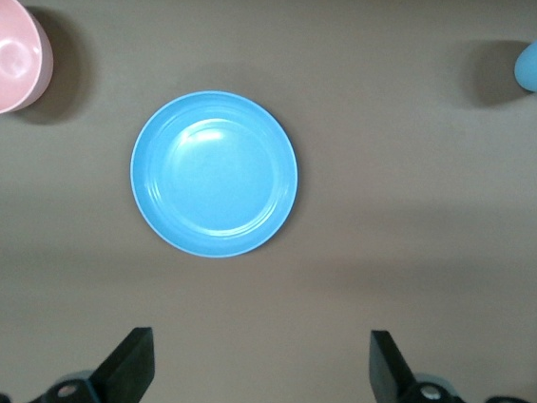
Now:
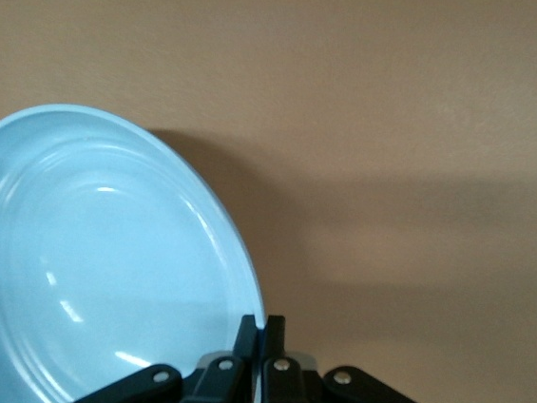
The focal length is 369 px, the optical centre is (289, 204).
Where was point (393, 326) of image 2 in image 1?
[343, 198]
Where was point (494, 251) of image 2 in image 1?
[392, 159]
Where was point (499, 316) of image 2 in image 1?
[396, 194]
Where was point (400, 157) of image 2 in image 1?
[345, 111]
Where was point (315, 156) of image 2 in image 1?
[304, 110]
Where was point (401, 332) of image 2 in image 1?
[347, 201]
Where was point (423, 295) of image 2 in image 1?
[357, 181]
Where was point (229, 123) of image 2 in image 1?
[262, 93]
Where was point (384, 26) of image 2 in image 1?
[337, 47]
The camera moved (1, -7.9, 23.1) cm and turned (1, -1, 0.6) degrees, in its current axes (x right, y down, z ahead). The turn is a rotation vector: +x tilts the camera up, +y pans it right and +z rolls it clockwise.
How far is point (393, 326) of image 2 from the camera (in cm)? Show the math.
Match in image 1: (343, 198)
Lens distortion: small
Corrected for the turn = (343, 198) rotated by (-1, 1, -0.6) degrees = (350, 204)
Disparity in y = 204 - 326 = -122 px
Pixels from centre = 204 - 204 = 0 px
Depth = (focal length · move down - pixels from centre · move ahead) / disparity = (369 · (-7.9) - 0 · 23.1) / (-122) = (-2915.1 - 0) / (-122) = -2915.1 / (-122) = 23.9 cm
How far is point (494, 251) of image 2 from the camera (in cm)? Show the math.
Match in image 1: (392, 159)
Lens distortion: small
Corrected for the turn = (392, 159) rotated by (-1, 1, -0.6) degrees = (398, 164)
Disparity in x = 398 - 494 = -96 px
Pixels from centre = 398 - 289 = 109 px
Depth = (focal length · move right - pixels from centre · move ahead) / disparity = (369 · 1 - 109 · 23.1) / (-96) = (369 - 2517.9) / (-96) = -2148.9 / (-96) = 22.4 cm
